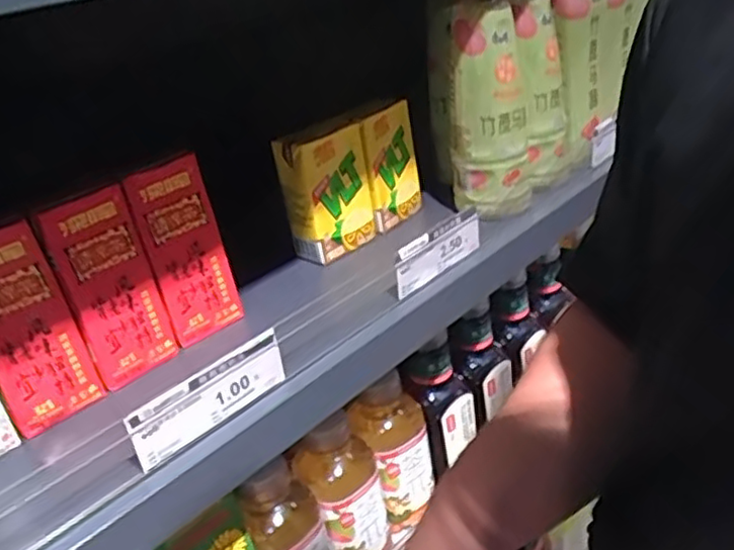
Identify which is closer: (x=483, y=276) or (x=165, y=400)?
(x=165, y=400)

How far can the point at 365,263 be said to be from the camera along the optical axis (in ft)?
2.008

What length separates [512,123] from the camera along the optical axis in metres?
0.583

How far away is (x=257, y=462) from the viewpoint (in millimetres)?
423

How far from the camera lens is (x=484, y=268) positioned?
55.5cm

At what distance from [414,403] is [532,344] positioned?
16.3cm

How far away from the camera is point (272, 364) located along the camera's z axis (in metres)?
0.433

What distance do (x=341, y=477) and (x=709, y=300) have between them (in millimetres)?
351

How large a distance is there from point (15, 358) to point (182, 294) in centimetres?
11.5

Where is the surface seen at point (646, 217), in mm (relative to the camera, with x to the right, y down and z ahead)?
(133, -27, 324)

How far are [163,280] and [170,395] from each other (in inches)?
4.53

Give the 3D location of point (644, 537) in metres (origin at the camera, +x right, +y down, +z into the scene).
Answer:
(0.125, 0.118, 0.307)

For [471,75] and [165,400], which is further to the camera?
[471,75]

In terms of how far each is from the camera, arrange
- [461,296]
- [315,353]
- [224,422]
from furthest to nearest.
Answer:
[461,296] > [315,353] > [224,422]

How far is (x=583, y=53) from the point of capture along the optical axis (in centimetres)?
64.4

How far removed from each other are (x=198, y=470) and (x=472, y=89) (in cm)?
37.3

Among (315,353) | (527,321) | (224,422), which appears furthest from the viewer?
(527,321)

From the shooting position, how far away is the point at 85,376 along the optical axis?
442 millimetres

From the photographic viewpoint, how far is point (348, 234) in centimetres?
59.3

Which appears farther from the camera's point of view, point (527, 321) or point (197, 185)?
point (527, 321)

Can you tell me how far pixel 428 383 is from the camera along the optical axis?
24.42 inches

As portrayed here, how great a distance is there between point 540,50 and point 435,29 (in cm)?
10.4

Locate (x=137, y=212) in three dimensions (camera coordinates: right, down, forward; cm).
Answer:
(-15.2, -4.1, 45.2)
